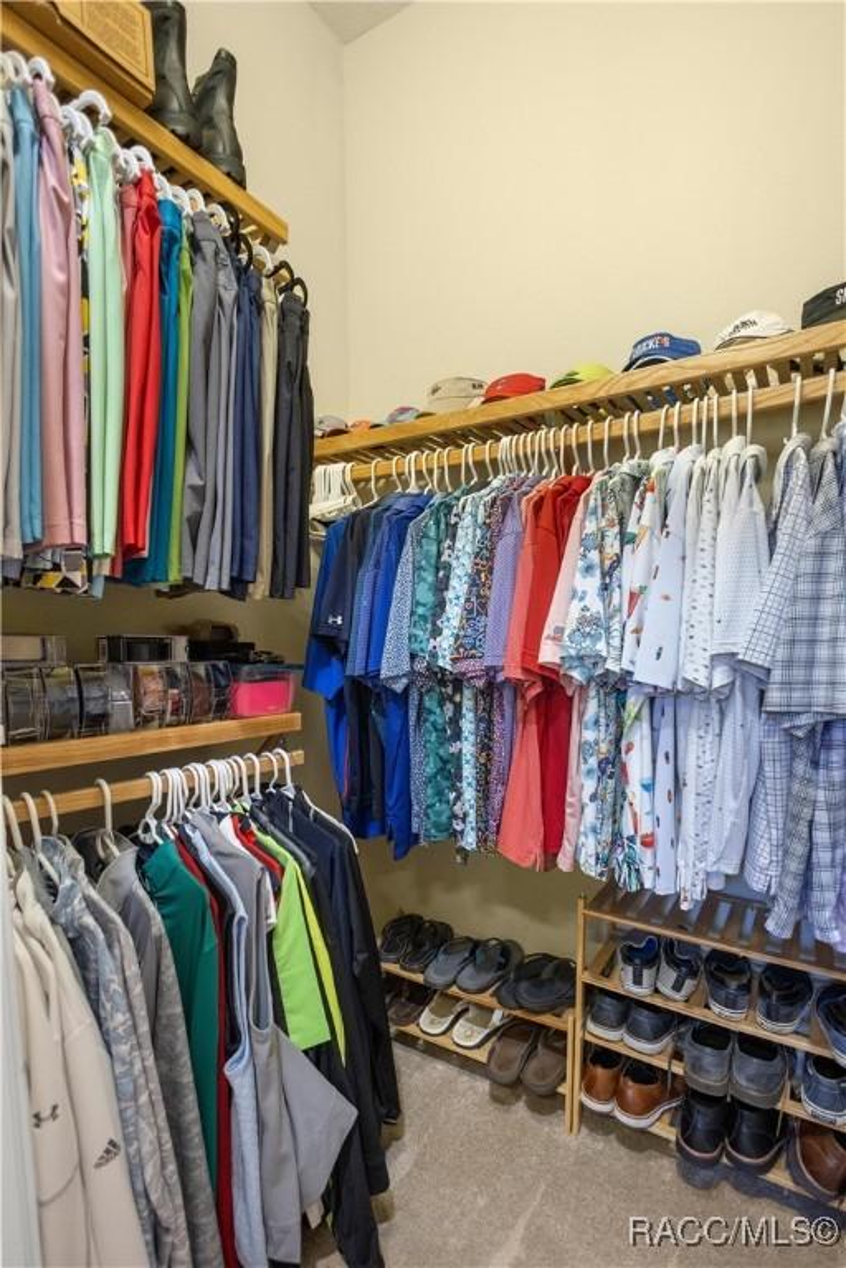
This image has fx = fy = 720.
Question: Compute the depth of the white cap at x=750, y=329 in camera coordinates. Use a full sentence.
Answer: Looking through the camera, the white cap at x=750, y=329 is about 5.7 ft away.

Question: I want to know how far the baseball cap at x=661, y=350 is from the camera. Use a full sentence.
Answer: The distance between the lens and the baseball cap at x=661, y=350 is 6.1 ft.

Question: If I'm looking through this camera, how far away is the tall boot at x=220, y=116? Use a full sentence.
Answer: Seen from the camera, the tall boot at x=220, y=116 lies at a depth of 5.8 ft.

